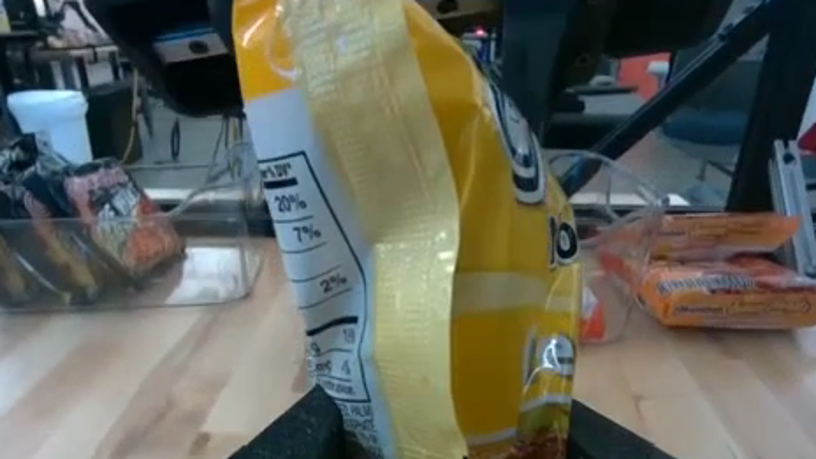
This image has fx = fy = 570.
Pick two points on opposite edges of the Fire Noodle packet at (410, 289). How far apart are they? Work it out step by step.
Actual size ≈ 3.8 cm
Endpoints: (304, 316), (577, 249)
Size in the image = √((577 - 304)² + (316 - 249)²) = 281 px
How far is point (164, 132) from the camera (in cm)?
434.0
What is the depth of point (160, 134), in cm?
431.6
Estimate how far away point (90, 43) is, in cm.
409.4
